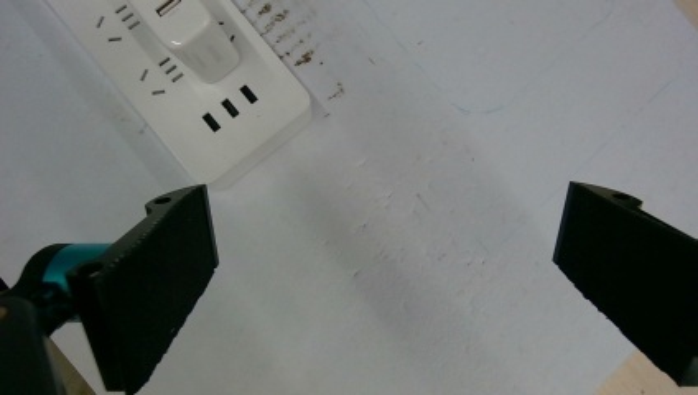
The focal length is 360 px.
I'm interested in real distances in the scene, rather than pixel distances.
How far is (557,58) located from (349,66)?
15.8 centimetres

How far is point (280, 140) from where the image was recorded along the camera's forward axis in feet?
0.76

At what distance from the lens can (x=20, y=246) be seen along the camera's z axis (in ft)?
0.73

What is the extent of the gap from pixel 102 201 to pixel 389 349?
210mm

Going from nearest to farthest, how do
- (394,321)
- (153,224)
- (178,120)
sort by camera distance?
(153,224)
(178,120)
(394,321)

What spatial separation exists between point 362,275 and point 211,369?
11.3 cm

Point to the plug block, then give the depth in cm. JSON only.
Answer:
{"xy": [193, 38], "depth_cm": 17.4}

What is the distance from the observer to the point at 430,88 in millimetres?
257

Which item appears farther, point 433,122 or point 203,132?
point 433,122

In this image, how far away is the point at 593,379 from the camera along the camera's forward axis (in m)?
0.25

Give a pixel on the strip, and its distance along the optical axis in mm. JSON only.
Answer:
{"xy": [247, 124], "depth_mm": 213}

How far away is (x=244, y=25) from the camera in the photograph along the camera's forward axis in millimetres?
219

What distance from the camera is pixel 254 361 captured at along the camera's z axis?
228 mm

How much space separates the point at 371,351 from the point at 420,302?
0.151 ft

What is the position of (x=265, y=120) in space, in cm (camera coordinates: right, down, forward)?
(-4.9, -4.6, 21.4)

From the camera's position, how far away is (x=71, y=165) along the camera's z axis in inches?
9.03

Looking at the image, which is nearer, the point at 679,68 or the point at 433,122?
the point at 433,122

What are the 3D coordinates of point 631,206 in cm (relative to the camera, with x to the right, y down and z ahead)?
(6.2, 0.2, 7.7)

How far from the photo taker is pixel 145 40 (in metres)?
0.21
